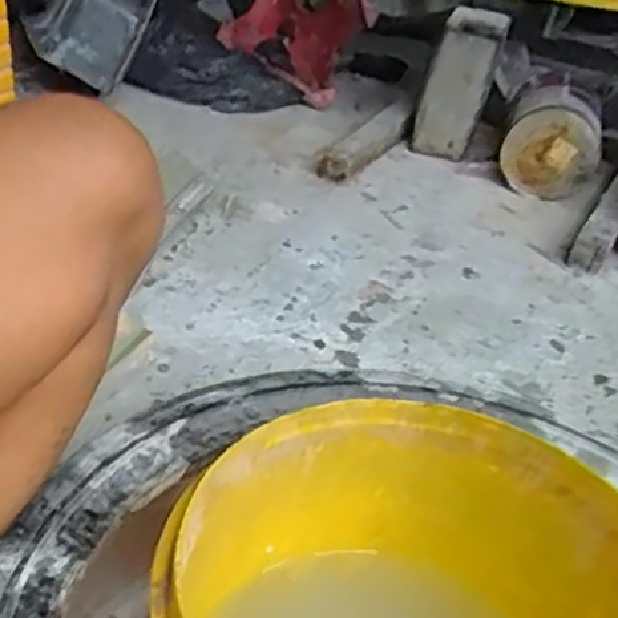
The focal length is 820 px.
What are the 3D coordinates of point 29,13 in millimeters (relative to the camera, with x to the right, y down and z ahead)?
(-624, -651, 1867)

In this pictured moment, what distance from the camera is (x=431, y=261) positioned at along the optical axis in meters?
1.382

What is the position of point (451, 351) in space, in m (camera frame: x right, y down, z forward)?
(0.195, 0.062, 1.153)

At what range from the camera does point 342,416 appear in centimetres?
52.9

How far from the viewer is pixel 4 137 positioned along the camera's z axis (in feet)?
1.381

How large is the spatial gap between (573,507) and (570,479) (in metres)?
0.020

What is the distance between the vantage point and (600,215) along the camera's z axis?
1.448 metres

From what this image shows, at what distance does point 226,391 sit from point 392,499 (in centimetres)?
15.4

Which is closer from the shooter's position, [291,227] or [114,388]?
[114,388]

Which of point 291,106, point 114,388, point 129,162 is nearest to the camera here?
point 129,162

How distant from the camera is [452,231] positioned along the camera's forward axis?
150.6 cm

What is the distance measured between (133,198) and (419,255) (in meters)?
0.997

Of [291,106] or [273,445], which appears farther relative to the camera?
[291,106]

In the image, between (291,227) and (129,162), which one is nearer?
(129,162)

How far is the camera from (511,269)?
1406mm

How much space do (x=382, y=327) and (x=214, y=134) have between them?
2.499ft

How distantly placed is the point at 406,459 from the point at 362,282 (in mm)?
740

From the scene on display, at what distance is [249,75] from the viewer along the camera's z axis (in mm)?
1878

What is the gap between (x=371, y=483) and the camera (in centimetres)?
58.7

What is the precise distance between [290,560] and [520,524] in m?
0.162

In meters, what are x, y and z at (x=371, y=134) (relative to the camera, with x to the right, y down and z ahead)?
(0.122, -0.346, 1.733)

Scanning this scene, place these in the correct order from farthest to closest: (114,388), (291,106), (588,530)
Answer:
(291,106)
(114,388)
(588,530)

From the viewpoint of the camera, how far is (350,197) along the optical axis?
1595mm
